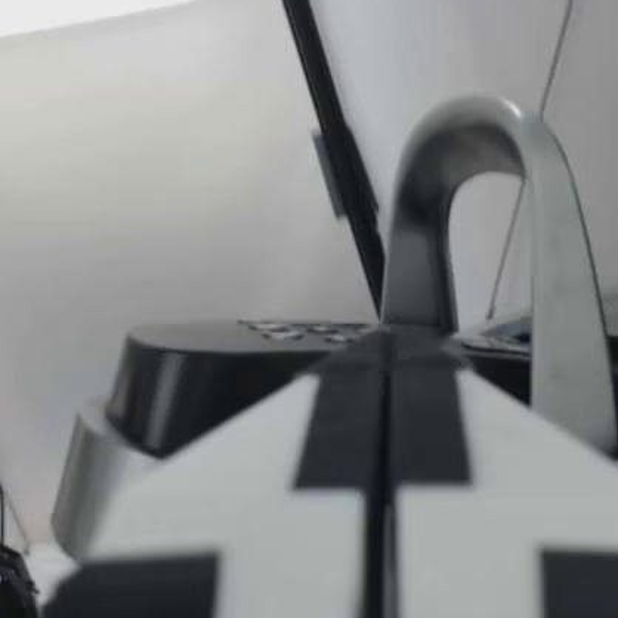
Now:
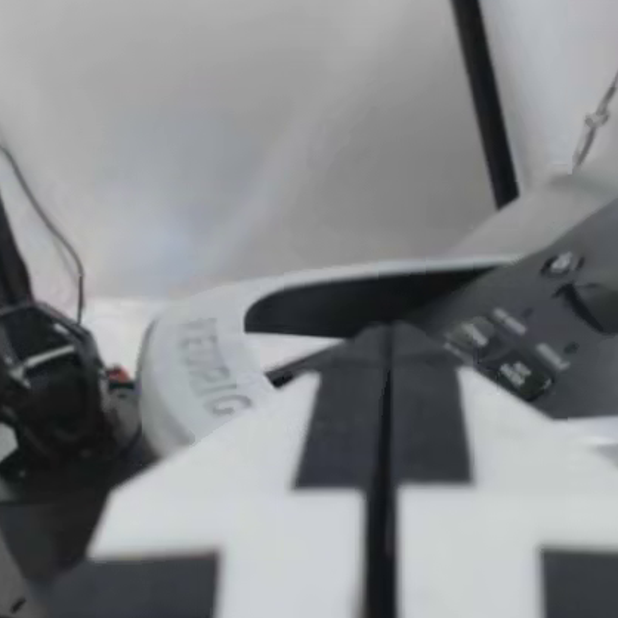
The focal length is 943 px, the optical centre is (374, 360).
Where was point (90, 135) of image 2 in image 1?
[42, 385]
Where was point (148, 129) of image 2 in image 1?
[95, 377]
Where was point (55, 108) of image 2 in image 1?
[10, 362]
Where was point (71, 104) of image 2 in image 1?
[25, 357]
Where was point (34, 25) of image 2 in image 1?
out of view
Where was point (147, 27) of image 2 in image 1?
[96, 288]
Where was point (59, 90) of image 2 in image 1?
[15, 346]
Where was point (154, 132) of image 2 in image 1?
[100, 379]
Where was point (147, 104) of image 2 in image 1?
[94, 354]
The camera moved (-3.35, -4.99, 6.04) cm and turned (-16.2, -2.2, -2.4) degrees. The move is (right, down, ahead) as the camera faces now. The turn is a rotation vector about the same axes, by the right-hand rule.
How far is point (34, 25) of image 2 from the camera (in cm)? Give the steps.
Match in image 1: out of view, so can't triangulate
Depth by eye: about 88.7 cm
